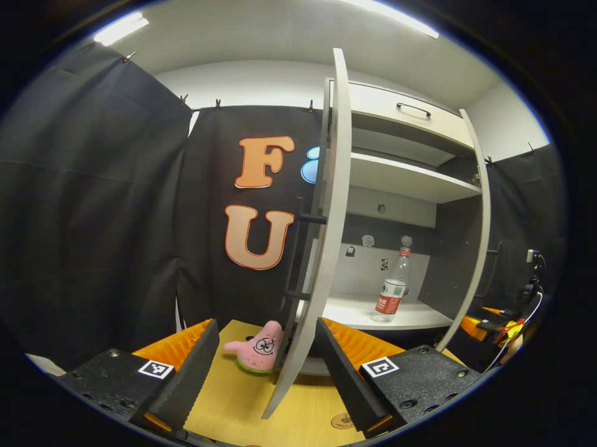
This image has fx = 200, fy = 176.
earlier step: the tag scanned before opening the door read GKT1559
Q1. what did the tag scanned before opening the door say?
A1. the tag read GKT1559.

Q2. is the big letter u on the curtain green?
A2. no, it's orange-pink

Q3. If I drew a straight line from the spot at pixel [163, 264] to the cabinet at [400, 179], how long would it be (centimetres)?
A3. Just about 94.9 cm.

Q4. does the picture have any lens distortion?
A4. yes, a strong fisheye curve with dark corners

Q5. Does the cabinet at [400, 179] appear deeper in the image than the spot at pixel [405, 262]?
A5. yes

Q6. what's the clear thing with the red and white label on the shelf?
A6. a plastic bottle

